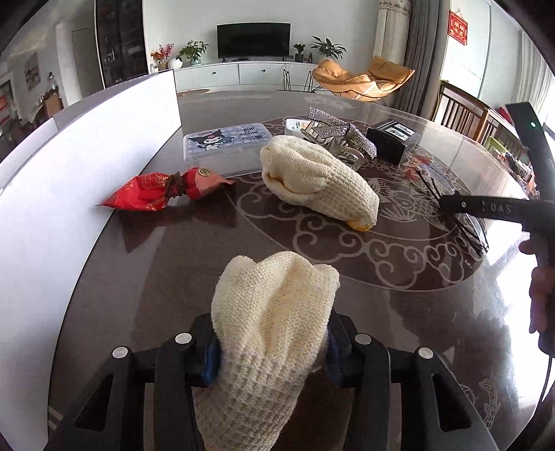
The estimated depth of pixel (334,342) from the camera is 2.9 in.
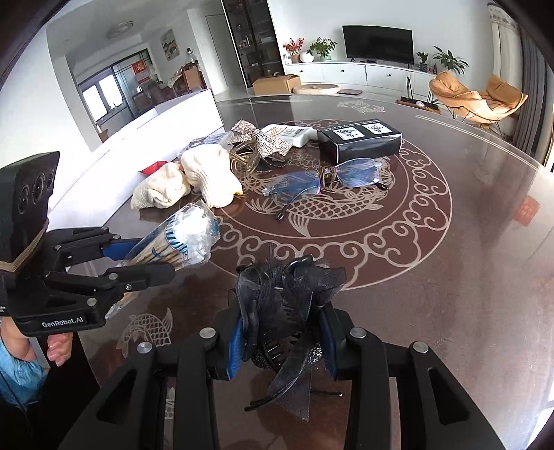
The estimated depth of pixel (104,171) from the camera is 10.1 in.
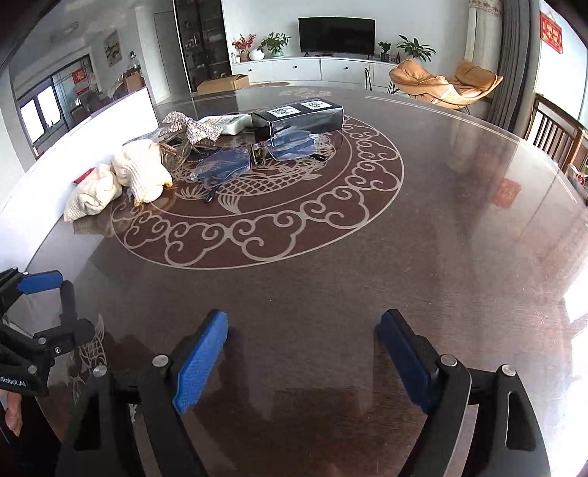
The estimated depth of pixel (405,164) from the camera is 8.4 in.
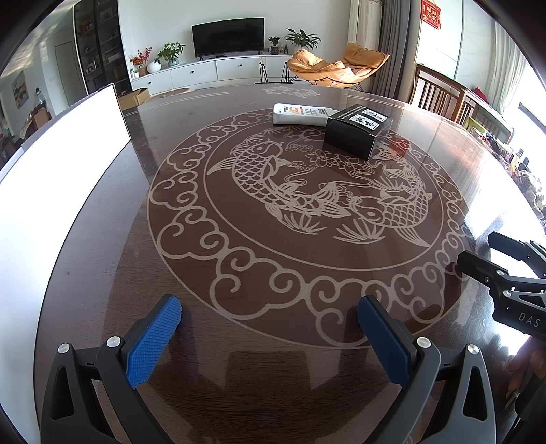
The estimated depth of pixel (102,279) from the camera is 4.7 in.
